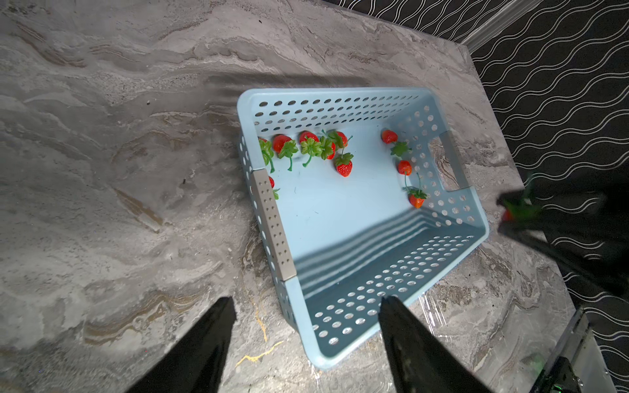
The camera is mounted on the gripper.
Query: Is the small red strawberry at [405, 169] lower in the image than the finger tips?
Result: No
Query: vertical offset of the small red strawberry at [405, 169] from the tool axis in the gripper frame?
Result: Down by 2.1 in
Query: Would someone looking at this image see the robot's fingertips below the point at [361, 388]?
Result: No
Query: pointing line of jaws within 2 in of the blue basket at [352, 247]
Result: No
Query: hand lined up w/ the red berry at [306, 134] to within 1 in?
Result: Yes
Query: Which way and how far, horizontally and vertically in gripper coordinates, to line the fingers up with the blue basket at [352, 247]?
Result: Right by 2.2 in, then down by 4.4 in
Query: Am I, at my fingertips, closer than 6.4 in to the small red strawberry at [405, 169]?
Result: No
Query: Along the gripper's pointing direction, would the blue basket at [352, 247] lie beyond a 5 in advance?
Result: Yes
